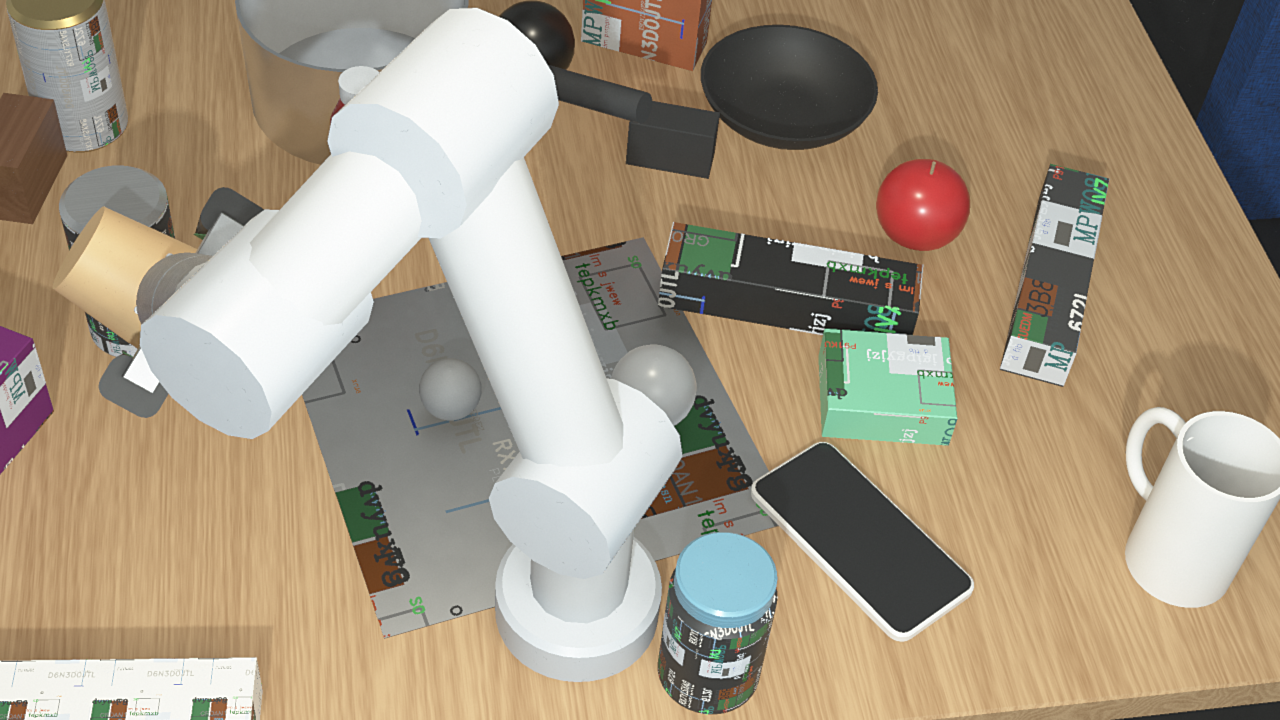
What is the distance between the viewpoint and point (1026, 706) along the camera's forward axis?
1040 mm

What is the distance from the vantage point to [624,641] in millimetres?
1010

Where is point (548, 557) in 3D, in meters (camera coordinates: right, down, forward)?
(-0.050, 0.108, 0.951)

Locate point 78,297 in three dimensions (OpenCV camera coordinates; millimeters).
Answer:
(-331, -37, 1027)

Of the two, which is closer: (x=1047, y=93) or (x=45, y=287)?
(x=45, y=287)

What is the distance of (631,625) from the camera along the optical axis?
1.02 metres

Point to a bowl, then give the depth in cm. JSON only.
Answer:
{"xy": [788, 86], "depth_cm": 139.4}

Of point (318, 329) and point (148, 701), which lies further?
point (148, 701)

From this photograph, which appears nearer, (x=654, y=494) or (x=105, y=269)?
(x=654, y=494)

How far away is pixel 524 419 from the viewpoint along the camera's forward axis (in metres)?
0.90

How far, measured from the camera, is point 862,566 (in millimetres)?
1087

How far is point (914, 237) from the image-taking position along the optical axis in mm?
1253

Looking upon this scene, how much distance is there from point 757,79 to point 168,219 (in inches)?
19.86

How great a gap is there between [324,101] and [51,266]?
0.731 feet

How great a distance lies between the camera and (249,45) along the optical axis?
1259 millimetres

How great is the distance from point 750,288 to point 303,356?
458mm

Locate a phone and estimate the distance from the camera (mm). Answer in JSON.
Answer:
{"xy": [862, 541], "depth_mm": 1099}

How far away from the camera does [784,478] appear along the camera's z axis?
1128 millimetres

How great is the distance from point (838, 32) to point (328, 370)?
54.4 centimetres
